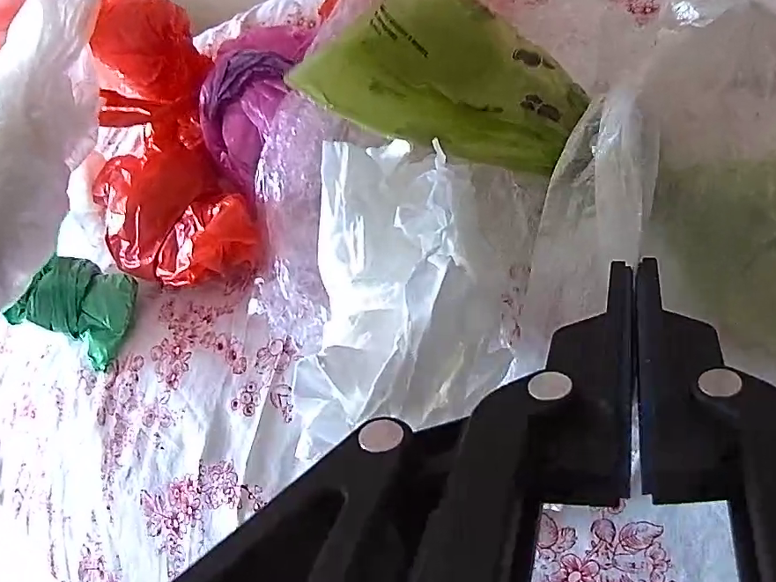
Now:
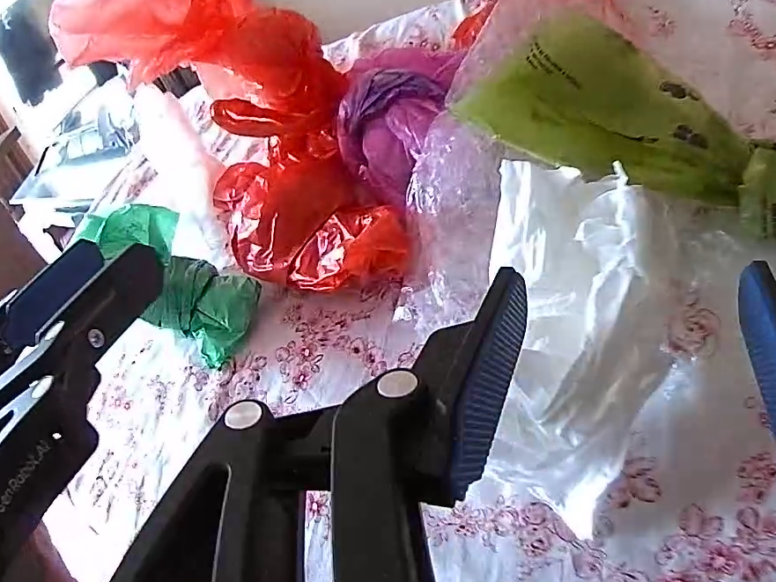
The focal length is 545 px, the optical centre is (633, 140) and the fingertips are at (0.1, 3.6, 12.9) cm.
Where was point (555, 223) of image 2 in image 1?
[375, 208]
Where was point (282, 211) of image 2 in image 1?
[144, 204]
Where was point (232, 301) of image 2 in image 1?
[112, 300]
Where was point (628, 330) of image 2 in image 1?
[449, 326]
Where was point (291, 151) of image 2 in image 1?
[158, 141]
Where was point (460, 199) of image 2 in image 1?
[304, 184]
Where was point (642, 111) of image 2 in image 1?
[491, 80]
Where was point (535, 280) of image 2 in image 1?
[360, 270]
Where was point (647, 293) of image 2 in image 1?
[471, 284]
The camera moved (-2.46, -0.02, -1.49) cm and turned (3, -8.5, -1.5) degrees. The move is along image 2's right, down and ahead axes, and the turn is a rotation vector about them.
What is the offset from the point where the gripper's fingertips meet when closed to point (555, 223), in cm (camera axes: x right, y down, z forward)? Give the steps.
In image 1: (375, 208)
Lens distortion: too large to triangulate
Depth ≈ 14.7 cm
Right of the camera = (x − centre x) × depth ÷ focal length = (555 − 633) × 14.7 ÷ 545 = -2.1 cm
Down from the camera = (y − centre y) × depth ÷ focal length = (223 − 140) × 14.7 ÷ 545 = 2.2 cm
From the fingertips = (right, down, depth) − fingertips = (-2.1, 2.2, 14.7) − (0.1, 3.6, 12.9) = (-2.2, -1.4, 1.8) cm
Is that point where the fingertips would close? no
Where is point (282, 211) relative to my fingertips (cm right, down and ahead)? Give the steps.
In image 1: (144, 204)
Lens distortion: too large to triangulate
Depth ≈ 18.6 cm
Right of the camera ≈ -14.2 cm
Down from the camera ≈ 2.9 cm
From the fingertips = (right, down, depth) − fingertips = (-14.2, 2.9, 18.6) − (0.1, 3.6, 12.9) = (-14.3, -0.7, 5.7) cm
Is that point where the fingertips would close? no
